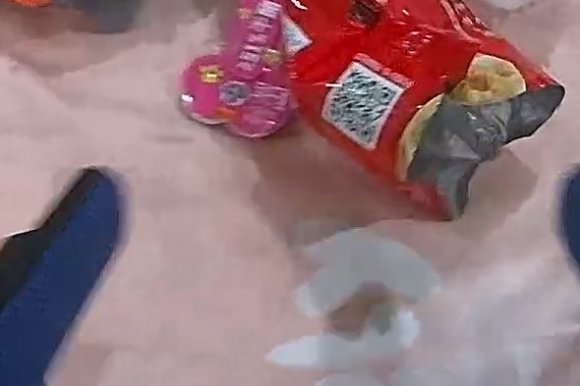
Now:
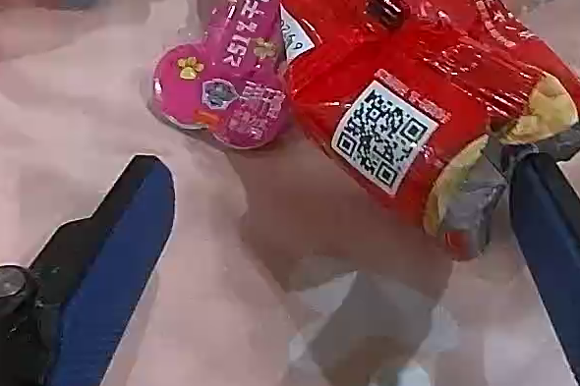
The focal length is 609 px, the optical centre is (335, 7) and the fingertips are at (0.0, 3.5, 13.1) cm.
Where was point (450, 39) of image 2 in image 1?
[414, 27]
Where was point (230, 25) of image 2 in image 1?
[243, 37]
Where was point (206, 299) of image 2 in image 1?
[224, 256]
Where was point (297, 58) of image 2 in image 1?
[295, 53]
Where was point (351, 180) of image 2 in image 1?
[344, 152]
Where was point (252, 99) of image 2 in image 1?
[263, 96]
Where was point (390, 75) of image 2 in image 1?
[366, 56]
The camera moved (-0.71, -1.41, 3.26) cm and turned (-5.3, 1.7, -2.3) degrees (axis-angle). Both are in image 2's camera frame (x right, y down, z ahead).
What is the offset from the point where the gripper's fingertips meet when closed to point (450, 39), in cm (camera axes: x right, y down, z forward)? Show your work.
Match in image 1: (414, 27)
Lens distortion: small
Without the rotation = (414, 27) rotated by (5.3, -1.7, 2.3) degrees = (396, -27)
Parallax in y = -27 − 39 = -66 px
Pixels from centre = -27 − 7 = -34 px
Depth = (focal length × move down − pixels from centre × move ahead) ÷ parallax = (609 × (-1.41) − (-34) × 3.26) ÷ (-66) = (-858.69 − (-110.84)) ÷ (-66) = -747.85 ÷ (-66) = 11.3 cm
Right of the camera = (x − centre x) × depth ÷ focal length = (450 − 335) × 11.3 ÷ 609 = 2.1 cm
Down from the camera = (y − centre y) × depth ÷ focal length = (39 − 7) × 11.3 ÷ 609 = 0.6 cm
From the fingertips = (right, down, depth) − fingertips = (2.1, 0.6, 11.3) − (0.0, 3.5, 13.1) = (2.1, -2.9, -1.8) cm
Would closing now pinch that exact spot? no
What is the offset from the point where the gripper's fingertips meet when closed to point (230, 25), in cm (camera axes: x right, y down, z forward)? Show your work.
Match in image 1: (243, 37)
Lens distortion: small
Without the rotation = (243, 37) rotated by (5.3, -1.7, 2.3) degrees = (224, -23)
Parallax in y = -23 − 25 = -48 px
Pixels from centre = -23 − 7 = -30 px
Depth = (focal length × move down − pixels from centre × move ahead) ÷ parallax = (609 × (-1.41) − (-30) × 3.26) ÷ (-48) = (-858.69 − (-97.8)) ÷ (-48) = -760.89 ÷ (-48) = 15.9 cm
Right of the camera = (x − centre x) × depth ÷ focal length = (230 − 335) × 15.9 ÷ 609 = -2.7 cm
Down from the camera = (y − centre y) × depth ÷ focal length = (25 − 7) × 15.9 ÷ 609 = 0.5 cm
From the fingertips = (right, down, depth) − fingertips = (-2.7, 0.5, 15.9) − (0.0, 3.5, 13.1) = (-2.7, -3.0, 2.8) cm
Would closing now pinch that exact spot? no
